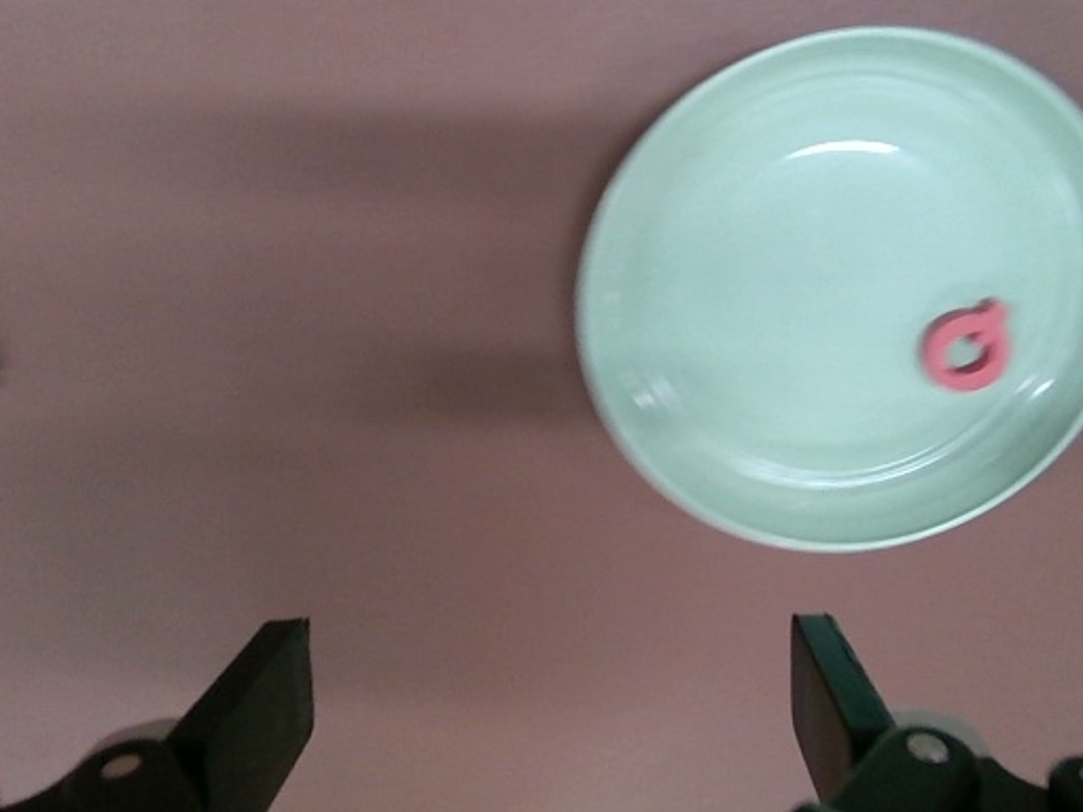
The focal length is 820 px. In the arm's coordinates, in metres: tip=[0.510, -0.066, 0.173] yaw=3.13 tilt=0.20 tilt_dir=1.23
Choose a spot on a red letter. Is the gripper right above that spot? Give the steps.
Red letter: pixel (965, 344)
Going straight down, the gripper lands at: (597, 368)
Error right in the picture ≈ 0.142 m
Error up in the picture ≈ 0.003 m
Picture right, in the arm's axes = (cos(yaw), sin(yaw)) = (cos(3.13), sin(3.13)) = (-1.000, 0.012)
Picture up, in the arm's axes = (-sin(yaw), cos(yaw)) = (-0.012, -1.000)
Move = error right × picture right + error up × picture up = 0.142 × (-1.000, 0.012) + 0.003 × (-0.012, -1.000) = (-0.142, -0.001) m
New position = tip + move = (0.510, -0.066) + (-0.142, -0.001) = (0.368, -0.067) m
Distance to move = √((-0.142)² + (-0.001)²) = 0.142 m
Lined up (within 0.02 m)? 0.142 ≥ 0.02, so no
